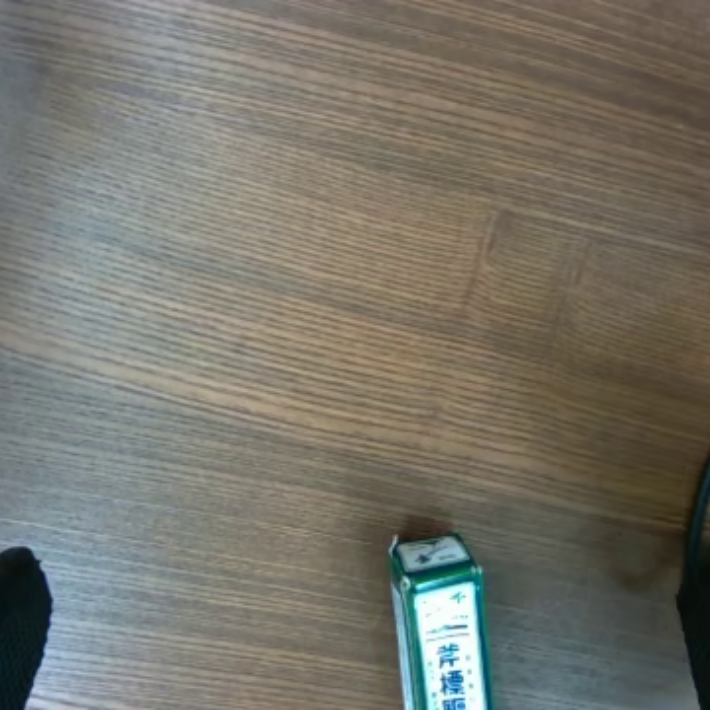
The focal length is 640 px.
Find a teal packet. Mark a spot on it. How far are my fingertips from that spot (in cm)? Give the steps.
Where the fingertips would meet: at (361, 583), depth ≈ 9.5 cm
Teal packet: at (438, 588), depth ≈ 22.2 cm
Forward = object depth − fingertip depth = 22.2 − 9.5 = 12.7 cm
Right of the fingertips ≈ 2.5 cm
Down from the fingertips ≈ 4.7 cm
Straight-line distance = √(forward² + right² + down²) = √(12.7² + 2.5² + 4.7²) = 13.8 cm
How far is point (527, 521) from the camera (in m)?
0.25
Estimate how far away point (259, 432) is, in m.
0.24
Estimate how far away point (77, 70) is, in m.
0.22
